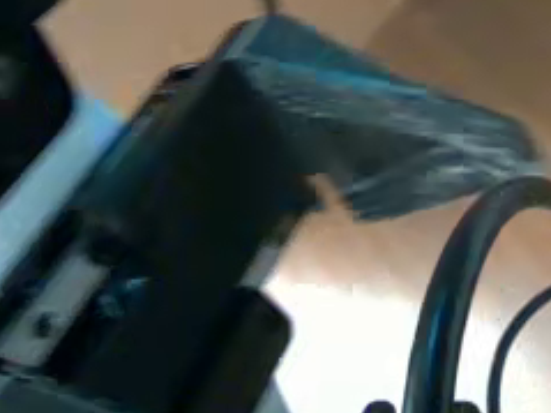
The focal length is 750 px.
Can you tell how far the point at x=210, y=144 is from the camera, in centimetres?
~19.2 centimetres
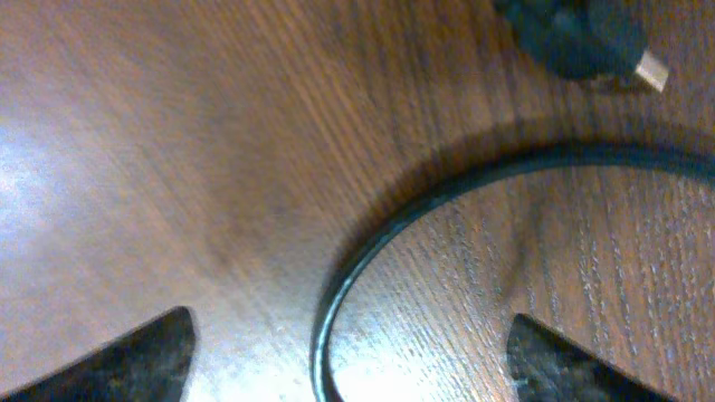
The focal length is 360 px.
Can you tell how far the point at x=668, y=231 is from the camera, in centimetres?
~9.6 centimetres
